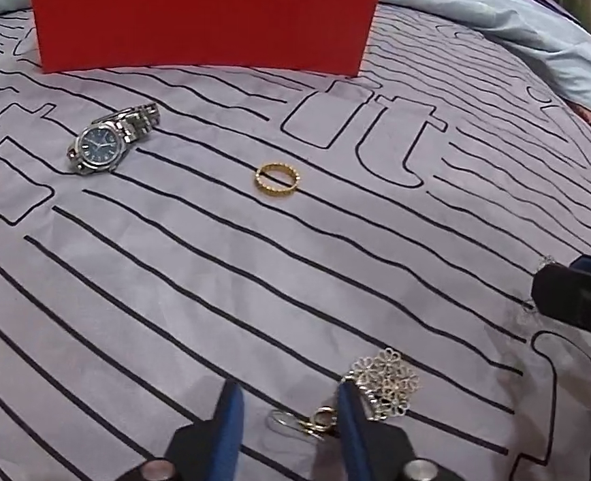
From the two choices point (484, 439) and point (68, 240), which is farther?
point (68, 240)

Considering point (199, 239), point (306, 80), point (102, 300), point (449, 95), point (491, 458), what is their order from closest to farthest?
point (491, 458) < point (102, 300) < point (199, 239) < point (306, 80) < point (449, 95)

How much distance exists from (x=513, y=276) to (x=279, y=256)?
0.109 m

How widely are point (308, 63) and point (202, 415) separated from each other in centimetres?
23.8

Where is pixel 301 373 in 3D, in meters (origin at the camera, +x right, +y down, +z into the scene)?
(0.002, 0.044, 0.134)

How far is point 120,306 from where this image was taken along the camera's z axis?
138mm

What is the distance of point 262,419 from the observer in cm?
12.1

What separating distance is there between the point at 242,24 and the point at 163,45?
0.054 m

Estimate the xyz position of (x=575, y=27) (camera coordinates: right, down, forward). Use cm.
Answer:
(62.9, -50.1, 70.2)

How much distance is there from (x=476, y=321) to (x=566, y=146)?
20.9 centimetres

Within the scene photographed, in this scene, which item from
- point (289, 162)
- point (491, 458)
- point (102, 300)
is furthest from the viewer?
point (289, 162)

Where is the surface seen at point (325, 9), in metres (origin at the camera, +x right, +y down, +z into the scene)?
(0.020, -0.150, 0.242)

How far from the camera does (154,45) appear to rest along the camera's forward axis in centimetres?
24.8

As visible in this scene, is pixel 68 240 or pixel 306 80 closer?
pixel 68 240

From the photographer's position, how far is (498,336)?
15.4 cm

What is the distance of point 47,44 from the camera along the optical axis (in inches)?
9.01

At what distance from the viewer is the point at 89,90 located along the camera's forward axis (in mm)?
229

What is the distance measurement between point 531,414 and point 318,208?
125 mm

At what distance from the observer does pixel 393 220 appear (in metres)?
0.188

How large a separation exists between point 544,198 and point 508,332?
4.34 inches

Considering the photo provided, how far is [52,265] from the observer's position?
0.475 ft

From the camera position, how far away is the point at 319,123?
0.230 metres

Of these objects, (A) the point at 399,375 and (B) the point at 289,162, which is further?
(B) the point at 289,162
